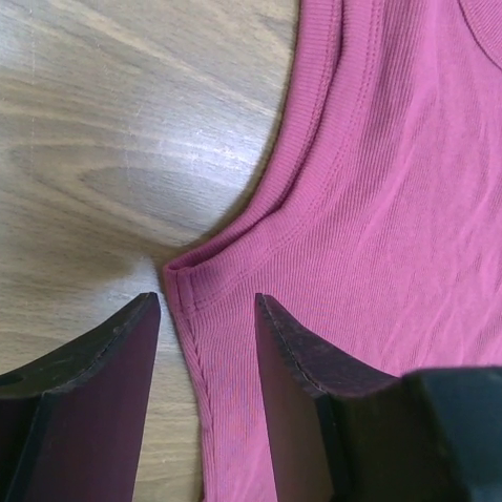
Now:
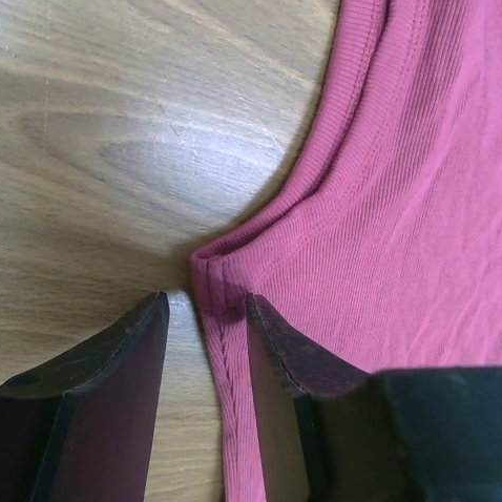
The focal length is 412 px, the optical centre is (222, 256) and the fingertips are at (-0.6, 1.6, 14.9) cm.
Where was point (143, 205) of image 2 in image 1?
[120, 222]
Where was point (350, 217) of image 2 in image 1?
[315, 231]
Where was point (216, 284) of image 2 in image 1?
[186, 293]
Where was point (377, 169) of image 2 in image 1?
[339, 186]
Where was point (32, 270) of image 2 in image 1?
[22, 280]
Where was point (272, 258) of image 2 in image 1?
[239, 269]
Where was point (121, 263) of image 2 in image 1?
[101, 273]
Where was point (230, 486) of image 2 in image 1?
[208, 478]
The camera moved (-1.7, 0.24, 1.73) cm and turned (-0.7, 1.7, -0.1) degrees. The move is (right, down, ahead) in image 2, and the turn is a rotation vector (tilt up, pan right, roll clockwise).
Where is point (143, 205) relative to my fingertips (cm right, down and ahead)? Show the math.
Same point in image 1: (120, 222)
Lens distortion: small
With the camera's turn undone = (120, 222) rotated by (0.7, -1.7, 0.1) degrees = (107, 216)
Disparity in x = 107 − 143 = -36 px
Pixels from centre = 107 − 222 = -115 px
Depth = (focal length × move right − pixels from centre × move ahead) / disparity = (412 × (-1.7) − (-115) × 1.73) / (-36) = (-700.4 − (-198.95)) / (-36) = -501.45 / (-36) = 13.9 cm
Right of the camera = (x − centre x) × depth / focal length = (143 − 222) × 13.9 / 412 = -2.7 cm
Down from the camera = (y − centre y) × depth / focal length = (205 − 256) × 13.9 / 412 = -1.7 cm
Offset = (right, down, depth) − fingertips = (-2.7, -1.7, 13.9) − (-0.6, 1.6, 14.9) = (-2.1, -3.3, -1.0) cm
Between the fingers? no
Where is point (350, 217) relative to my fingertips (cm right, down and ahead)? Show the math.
Same point in image 1: (315, 231)
Lens distortion: small
With the camera's turn undone = (315, 231) rotated by (0.7, -1.7, 0.1) degrees = (302, 226)
Disparity in x = 302 − 350 = -48 px
Pixels from centre = 302 − 222 = 80 px
Depth = (focal length × move right − pixels from centre × move ahead) / disparity = (412 × (-1.7) − 80 × 1.73) / (-48) = (-700.4 − 138.4) / (-48) = -838.8 / (-48) = 17.5 cm
Right of the camera = (x − centre x) × depth / focal length = (350 − 222) × 17.5 / 412 = 5.4 cm
Down from the camera = (y − centre y) × depth / focal length = (217 − 256) × 17.5 / 412 = -1.7 cm
Offset = (right, down, depth) − fingertips = (5.4, -1.7, 17.5) − (-0.6, 1.6, 14.9) = (6.0, -3.3, 2.6) cm
Between the fingers? no
